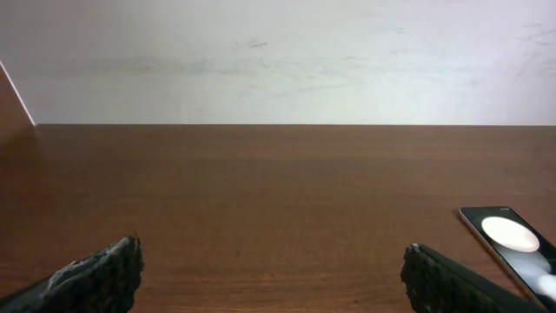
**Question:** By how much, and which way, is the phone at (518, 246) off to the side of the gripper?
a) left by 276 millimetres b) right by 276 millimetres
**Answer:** b

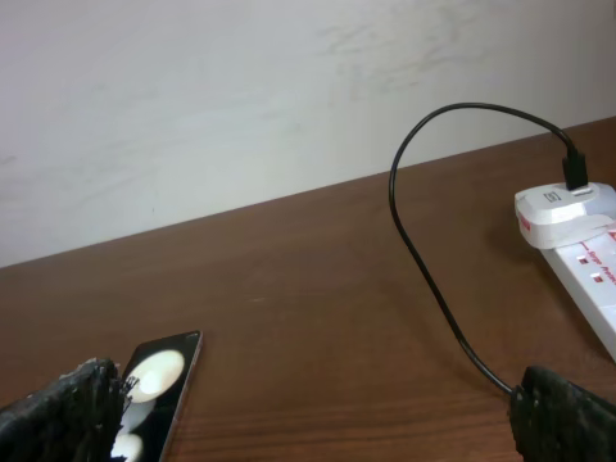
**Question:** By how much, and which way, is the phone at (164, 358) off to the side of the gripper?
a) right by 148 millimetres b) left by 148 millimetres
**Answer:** b

